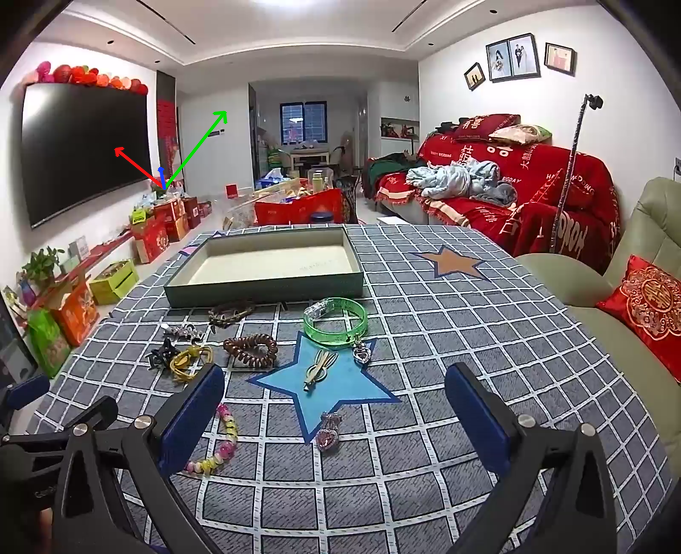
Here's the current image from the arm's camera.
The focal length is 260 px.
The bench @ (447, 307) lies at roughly 0.33 m from the camera.
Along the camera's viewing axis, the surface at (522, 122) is 1.36 m out.
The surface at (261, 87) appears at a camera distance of 3.90 m.
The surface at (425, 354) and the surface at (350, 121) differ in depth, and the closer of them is the surface at (425, 354).
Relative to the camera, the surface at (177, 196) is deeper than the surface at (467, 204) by 1.03 m.
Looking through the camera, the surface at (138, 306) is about 0.34 m away.
